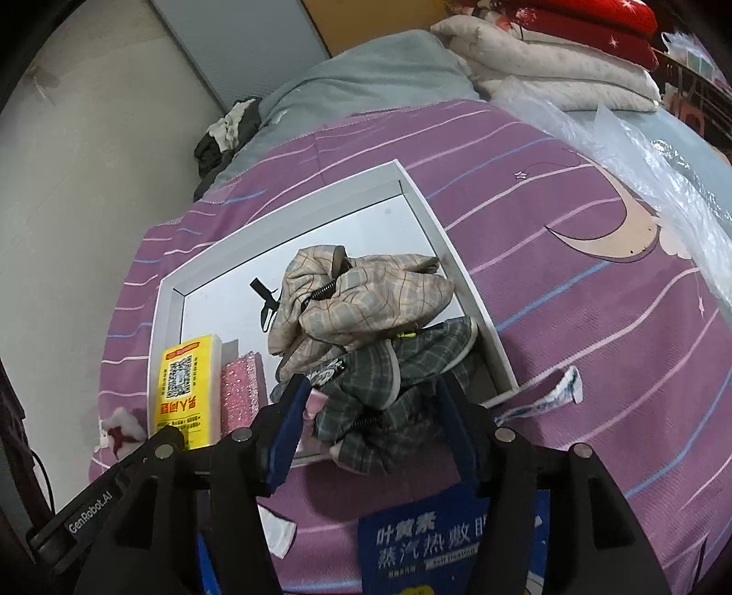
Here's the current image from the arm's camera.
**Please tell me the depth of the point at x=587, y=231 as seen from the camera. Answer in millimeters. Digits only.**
145

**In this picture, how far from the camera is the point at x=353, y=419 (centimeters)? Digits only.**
10.9

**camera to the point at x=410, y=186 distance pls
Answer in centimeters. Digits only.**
18.9

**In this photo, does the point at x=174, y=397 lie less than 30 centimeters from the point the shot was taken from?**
yes

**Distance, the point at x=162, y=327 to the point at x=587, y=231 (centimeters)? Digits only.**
36.6

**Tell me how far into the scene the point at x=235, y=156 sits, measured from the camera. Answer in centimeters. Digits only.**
50.4

